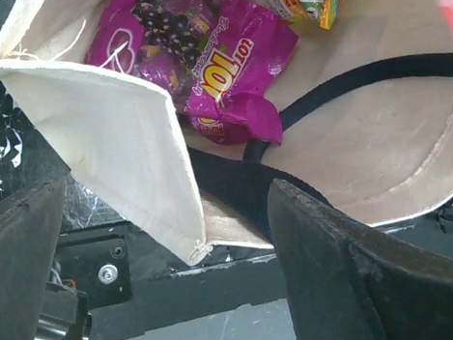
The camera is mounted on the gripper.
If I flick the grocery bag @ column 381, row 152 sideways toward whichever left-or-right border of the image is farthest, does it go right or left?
left
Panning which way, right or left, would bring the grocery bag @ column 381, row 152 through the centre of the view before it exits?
right
